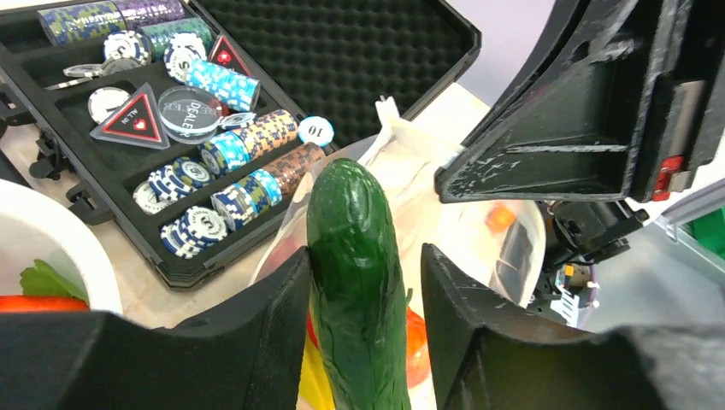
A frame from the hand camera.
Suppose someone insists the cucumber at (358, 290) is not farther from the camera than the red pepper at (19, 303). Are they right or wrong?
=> right
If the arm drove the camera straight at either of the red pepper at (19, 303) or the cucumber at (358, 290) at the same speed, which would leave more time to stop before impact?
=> the red pepper
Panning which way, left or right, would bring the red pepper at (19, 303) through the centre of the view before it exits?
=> left
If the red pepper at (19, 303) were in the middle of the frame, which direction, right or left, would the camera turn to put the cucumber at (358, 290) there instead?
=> right
